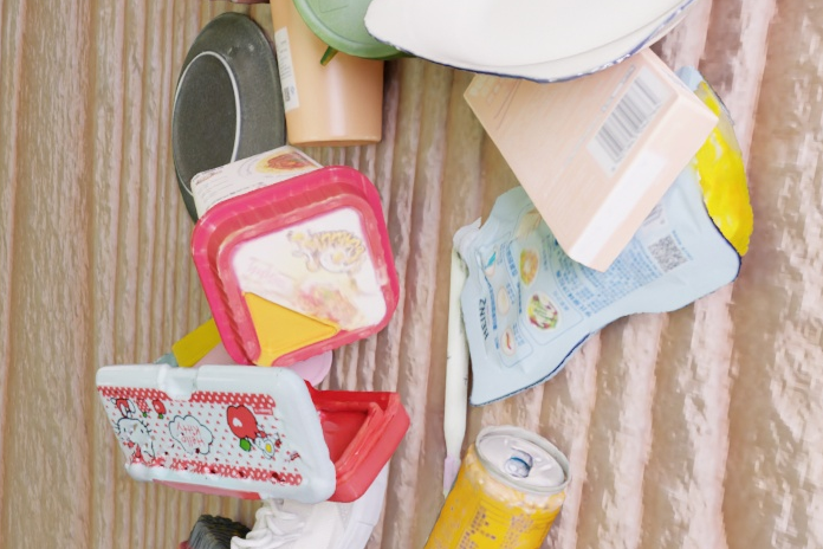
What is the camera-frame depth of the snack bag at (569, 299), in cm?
54.4
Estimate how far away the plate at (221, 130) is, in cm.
85.0
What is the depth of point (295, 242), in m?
0.63
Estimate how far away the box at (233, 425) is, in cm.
65.6
